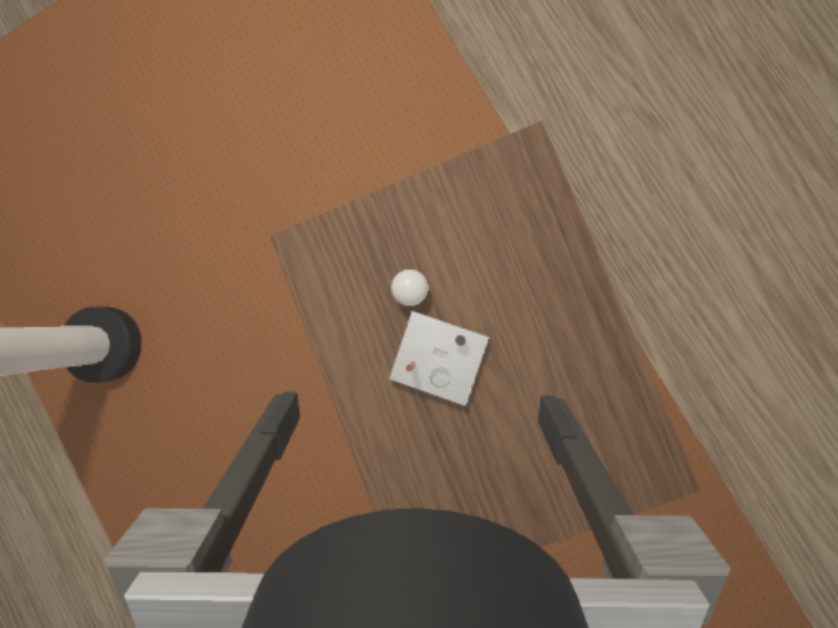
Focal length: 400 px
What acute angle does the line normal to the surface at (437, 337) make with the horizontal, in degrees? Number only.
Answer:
89
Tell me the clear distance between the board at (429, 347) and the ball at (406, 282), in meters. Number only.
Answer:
0.006
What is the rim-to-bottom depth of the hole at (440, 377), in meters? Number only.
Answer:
0.010
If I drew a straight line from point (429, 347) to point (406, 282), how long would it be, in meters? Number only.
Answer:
0.077
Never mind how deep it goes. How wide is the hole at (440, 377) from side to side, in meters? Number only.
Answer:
0.023
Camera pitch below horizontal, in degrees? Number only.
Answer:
85
